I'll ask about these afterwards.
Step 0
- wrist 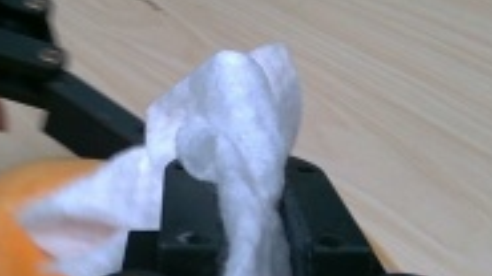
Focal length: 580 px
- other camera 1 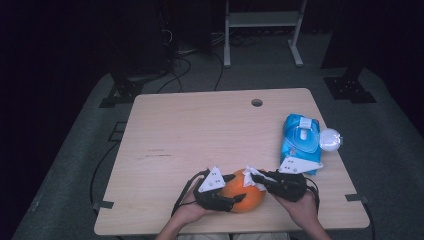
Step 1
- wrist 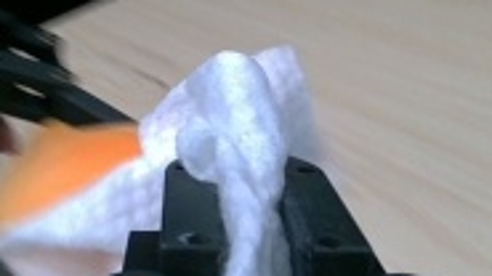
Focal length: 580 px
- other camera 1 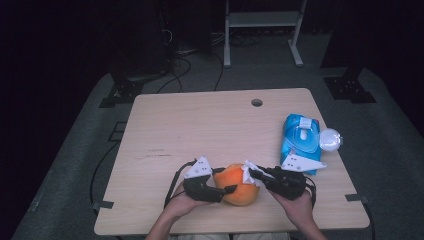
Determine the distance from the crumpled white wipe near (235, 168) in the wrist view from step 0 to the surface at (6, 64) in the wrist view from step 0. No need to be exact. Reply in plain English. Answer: The real-world distance between the crumpled white wipe near (235, 168) in the wrist view from step 0 and the surface at (6, 64) in the wrist view from step 0 is approximately 10 cm.
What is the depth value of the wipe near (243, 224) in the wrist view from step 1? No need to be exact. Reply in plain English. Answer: The camera is separated from the wipe near (243, 224) in the wrist view from step 1 by 8 cm.
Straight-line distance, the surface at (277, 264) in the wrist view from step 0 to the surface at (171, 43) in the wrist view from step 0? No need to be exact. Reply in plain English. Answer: Going straight from the surface at (277, 264) in the wrist view from step 0 to the surface at (171, 43) in the wrist view from step 0 covers 31 cm.
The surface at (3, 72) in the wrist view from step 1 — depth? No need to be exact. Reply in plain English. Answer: The surface at (3, 72) in the wrist view from step 1 is at a depth of 18 cm.
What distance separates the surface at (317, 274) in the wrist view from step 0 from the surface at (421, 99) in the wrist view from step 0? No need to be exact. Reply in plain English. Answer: The direct distance between the surface at (317, 274) in the wrist view from step 0 and the surface at (421, 99) in the wrist view from step 0 works out to 26 cm.
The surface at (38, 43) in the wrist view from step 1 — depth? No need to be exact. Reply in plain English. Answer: Looking through the camera, the surface at (38, 43) in the wrist view from step 1 is about 20 cm away.
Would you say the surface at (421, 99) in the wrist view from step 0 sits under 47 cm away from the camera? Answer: Yep.
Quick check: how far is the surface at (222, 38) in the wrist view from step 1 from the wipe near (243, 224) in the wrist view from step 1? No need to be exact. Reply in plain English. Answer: The distance of the surface at (222, 38) in the wrist view from step 1 from the wipe near (243, 224) in the wrist view from step 1 is about 41 cm.
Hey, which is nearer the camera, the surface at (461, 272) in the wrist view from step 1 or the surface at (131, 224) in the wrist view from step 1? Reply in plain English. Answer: Of the surface at (461, 272) in the wrist view from step 1 and the surface at (131, 224) in the wrist view from step 1, nearest the camera position is the surface at (131, 224) in the wrist view from step 1.
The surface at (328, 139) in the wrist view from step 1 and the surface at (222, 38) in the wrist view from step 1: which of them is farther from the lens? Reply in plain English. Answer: As for the surface at (328, 139) in the wrist view from step 1 and the surface at (222, 38) in the wrist view from step 1, the farther away is the surface at (222, 38) in the wrist view from step 1.
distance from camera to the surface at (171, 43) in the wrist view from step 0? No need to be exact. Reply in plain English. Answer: The camera is separated from the surface at (171, 43) in the wrist view from step 0 by 38 cm.
